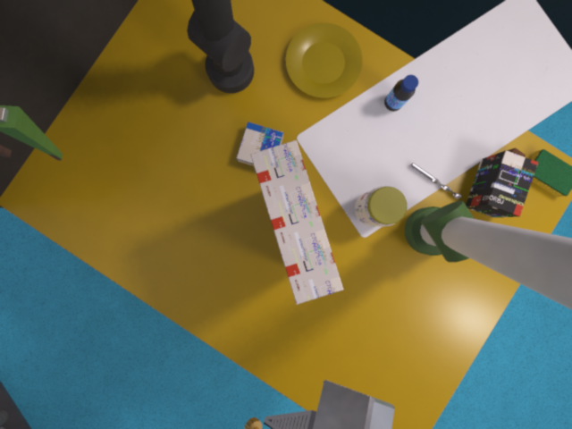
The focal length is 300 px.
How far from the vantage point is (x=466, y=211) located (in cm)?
52.5

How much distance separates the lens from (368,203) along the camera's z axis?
558 mm

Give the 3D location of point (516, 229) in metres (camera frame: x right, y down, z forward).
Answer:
(0.269, 0.017, 0.348)

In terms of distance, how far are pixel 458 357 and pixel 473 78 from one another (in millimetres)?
621

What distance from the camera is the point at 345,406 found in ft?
0.822

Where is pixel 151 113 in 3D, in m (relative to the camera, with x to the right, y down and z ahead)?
(-0.302, -0.226, 0.671)

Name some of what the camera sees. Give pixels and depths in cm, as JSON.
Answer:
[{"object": "jar", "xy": [381, 206], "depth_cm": 55.4}, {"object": "box", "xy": [501, 185], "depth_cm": 58.9}]

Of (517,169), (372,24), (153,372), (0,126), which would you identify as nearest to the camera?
(0,126)

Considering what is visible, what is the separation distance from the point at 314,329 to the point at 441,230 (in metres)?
0.331

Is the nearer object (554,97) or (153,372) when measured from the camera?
(554,97)

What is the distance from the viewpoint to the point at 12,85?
1.806 ft

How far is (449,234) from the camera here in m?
0.496

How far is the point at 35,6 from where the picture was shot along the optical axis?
0.511 metres

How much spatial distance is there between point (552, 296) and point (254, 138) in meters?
0.536

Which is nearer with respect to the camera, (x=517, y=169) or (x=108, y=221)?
(x=517, y=169)

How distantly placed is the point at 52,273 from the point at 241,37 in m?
1.616

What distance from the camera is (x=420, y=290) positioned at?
65.5 cm

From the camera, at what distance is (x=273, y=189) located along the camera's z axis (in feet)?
1.146
